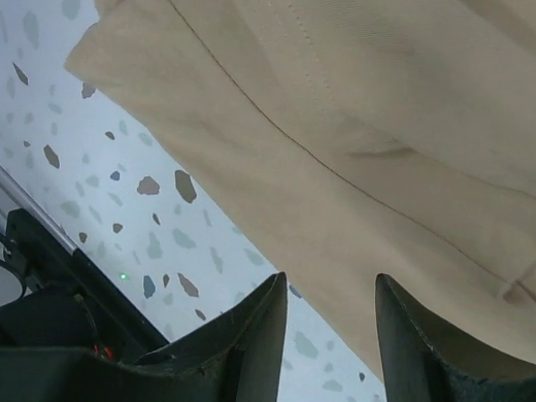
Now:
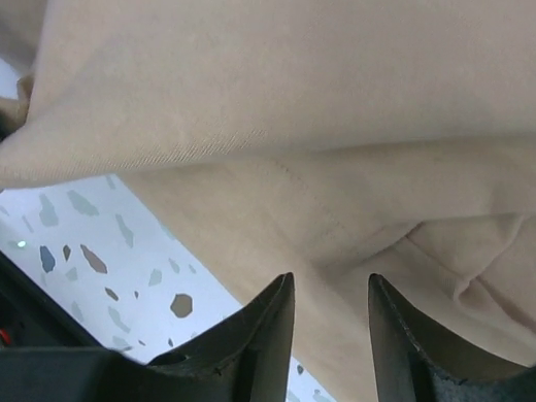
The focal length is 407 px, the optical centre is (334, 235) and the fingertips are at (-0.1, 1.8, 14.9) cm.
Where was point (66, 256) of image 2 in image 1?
[165, 283]
